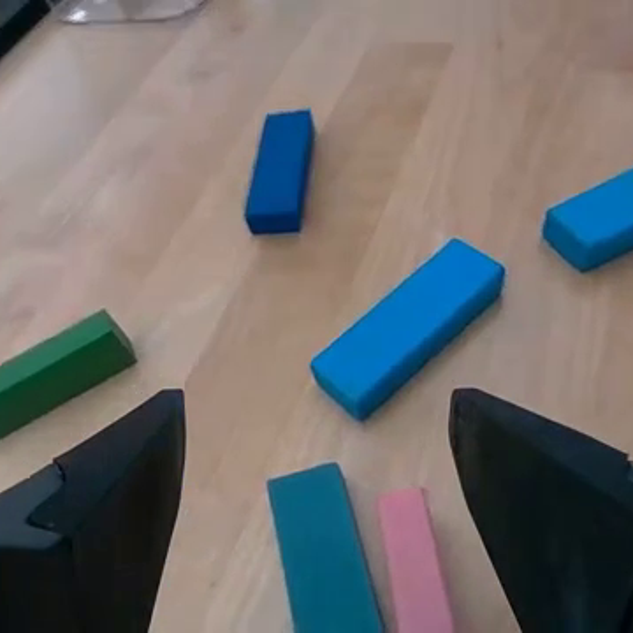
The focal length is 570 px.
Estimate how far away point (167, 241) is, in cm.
27.9
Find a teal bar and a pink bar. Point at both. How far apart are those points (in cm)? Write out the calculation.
Teal bar: pixel (322, 537), depth ~ 16.7 cm
Pink bar: pixel (410, 549), depth ~ 15.0 cm
Offset in the image plane ~ 2.2 cm
Depth offset = 16.7 - 15.0 = 1.7 cm
Total distance = sqrt(offset in the image plane**2 + depth offset**2) = sqrt(2.2**2 + 1.7**2) = 2.8 cm
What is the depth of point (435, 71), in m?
0.302
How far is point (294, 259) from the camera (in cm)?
25.1
